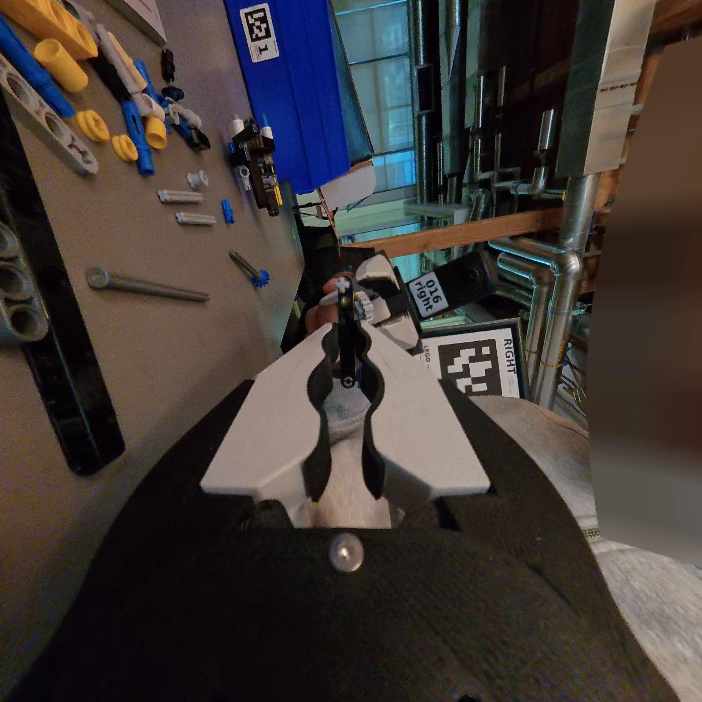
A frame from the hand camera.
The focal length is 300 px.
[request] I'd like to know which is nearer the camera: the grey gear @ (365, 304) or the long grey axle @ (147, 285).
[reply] the long grey axle
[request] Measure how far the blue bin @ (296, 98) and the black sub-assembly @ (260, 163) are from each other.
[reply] around 155 mm
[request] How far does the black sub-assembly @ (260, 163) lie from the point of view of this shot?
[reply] around 246 mm
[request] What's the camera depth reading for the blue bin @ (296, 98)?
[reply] around 332 mm
